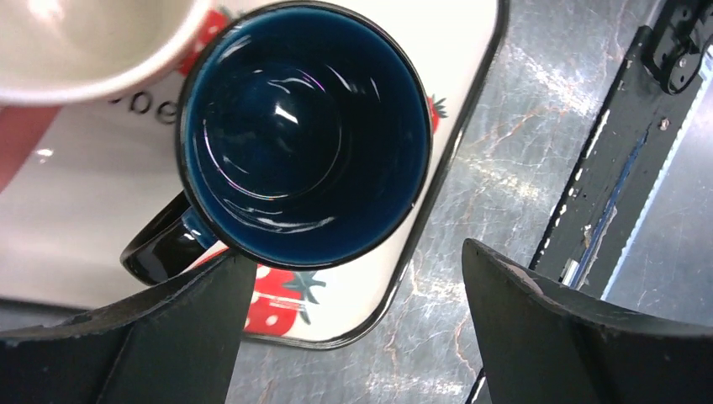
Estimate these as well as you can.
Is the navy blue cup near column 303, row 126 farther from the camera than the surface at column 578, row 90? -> no
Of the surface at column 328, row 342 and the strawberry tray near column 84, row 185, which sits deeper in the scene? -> the surface at column 328, row 342
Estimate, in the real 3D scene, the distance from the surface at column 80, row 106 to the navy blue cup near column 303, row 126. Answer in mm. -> 100 mm
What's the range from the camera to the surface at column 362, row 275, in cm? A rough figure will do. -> 24 cm
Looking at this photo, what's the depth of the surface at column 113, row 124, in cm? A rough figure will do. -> 17 cm
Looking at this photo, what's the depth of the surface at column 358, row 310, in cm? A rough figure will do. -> 25 cm
